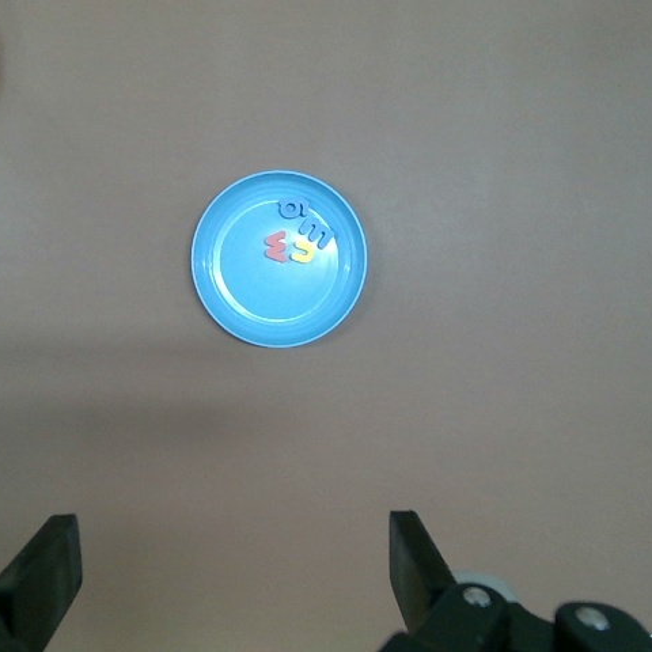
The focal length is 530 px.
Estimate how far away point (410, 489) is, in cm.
63.4
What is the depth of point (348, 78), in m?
0.59
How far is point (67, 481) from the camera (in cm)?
64.4
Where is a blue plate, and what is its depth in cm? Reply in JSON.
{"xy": [277, 245], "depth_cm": 60.6}
